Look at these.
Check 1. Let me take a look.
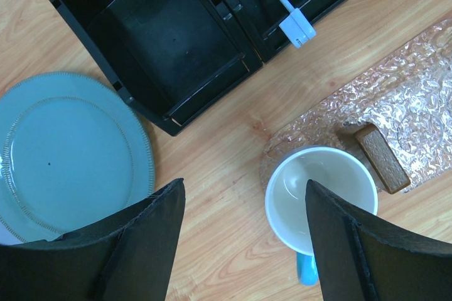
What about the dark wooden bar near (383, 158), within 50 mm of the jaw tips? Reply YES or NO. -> NO.
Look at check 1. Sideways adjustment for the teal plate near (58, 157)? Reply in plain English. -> My estimate is 231 mm left.
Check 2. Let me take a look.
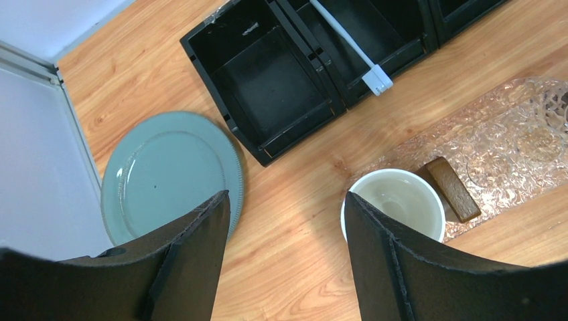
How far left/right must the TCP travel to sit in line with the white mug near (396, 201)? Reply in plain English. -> Best guess: 103 mm right.
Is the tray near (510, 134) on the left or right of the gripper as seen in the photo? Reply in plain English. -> The answer is right.
